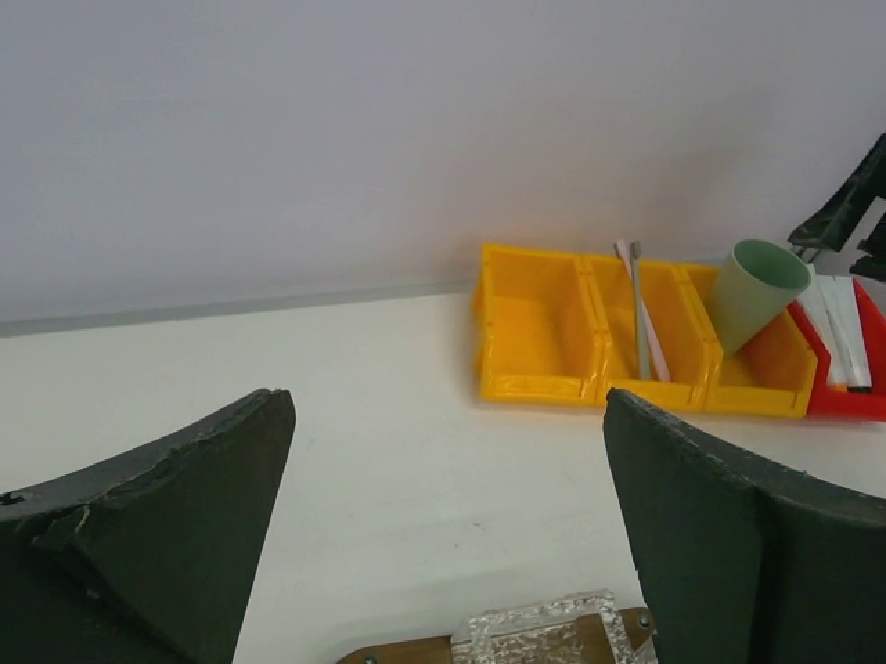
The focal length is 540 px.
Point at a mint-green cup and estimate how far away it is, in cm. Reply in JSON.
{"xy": [762, 277], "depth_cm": 61.5}
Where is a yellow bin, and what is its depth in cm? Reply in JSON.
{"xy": [543, 342], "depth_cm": 63.7}
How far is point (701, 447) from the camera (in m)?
0.098
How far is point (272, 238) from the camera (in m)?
0.586
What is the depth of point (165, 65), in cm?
43.4
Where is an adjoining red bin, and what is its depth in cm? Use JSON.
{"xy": [828, 401], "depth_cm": 58.6}
